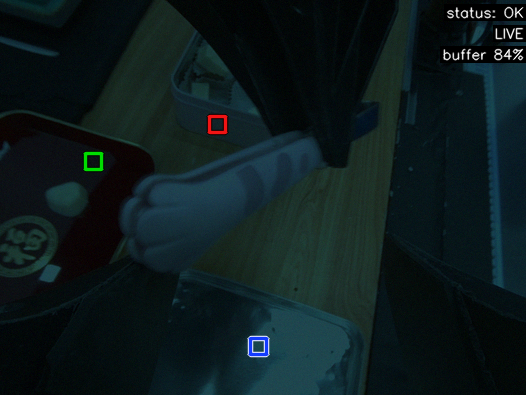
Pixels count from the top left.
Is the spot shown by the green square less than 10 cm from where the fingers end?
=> no
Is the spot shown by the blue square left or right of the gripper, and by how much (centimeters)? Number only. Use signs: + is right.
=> -2.1
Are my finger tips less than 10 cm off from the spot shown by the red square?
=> no
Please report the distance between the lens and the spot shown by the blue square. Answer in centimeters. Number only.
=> 30.0
